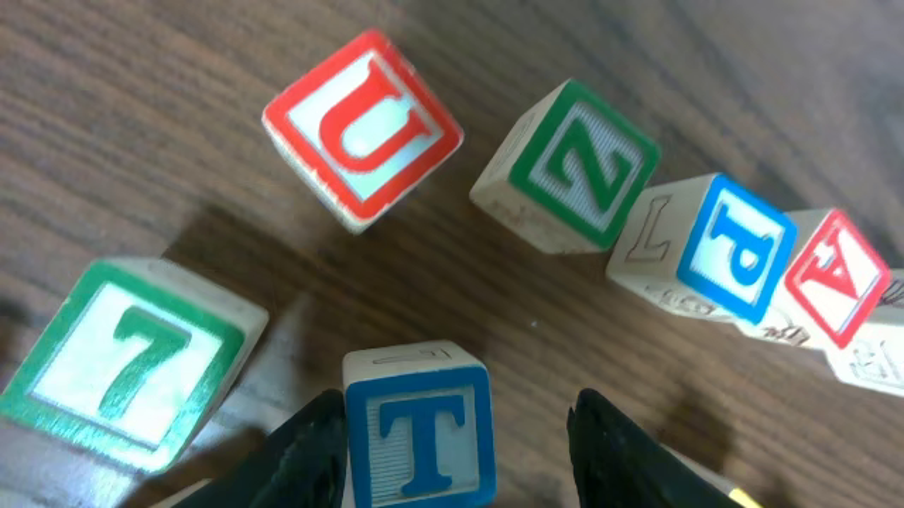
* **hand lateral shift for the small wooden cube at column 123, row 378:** left by 6 centimetres
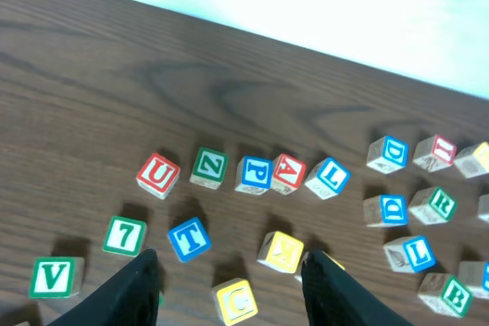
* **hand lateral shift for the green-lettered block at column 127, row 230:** left by 9 centimetres
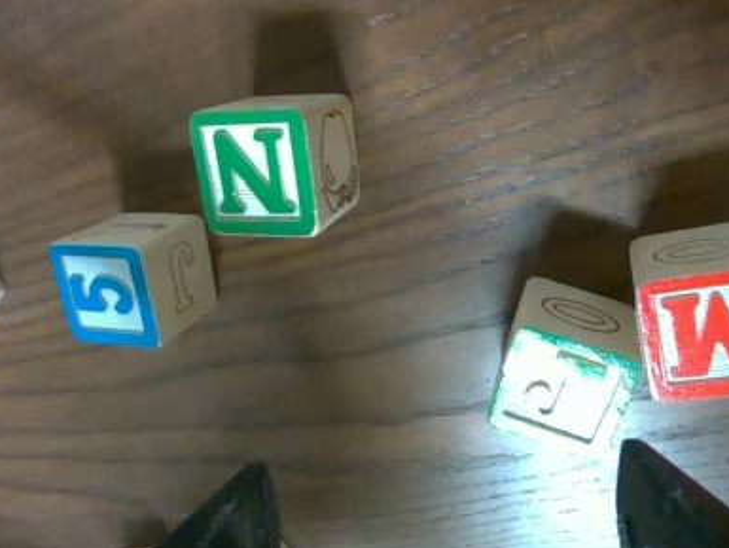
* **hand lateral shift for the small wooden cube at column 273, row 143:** left by 4 centimetres
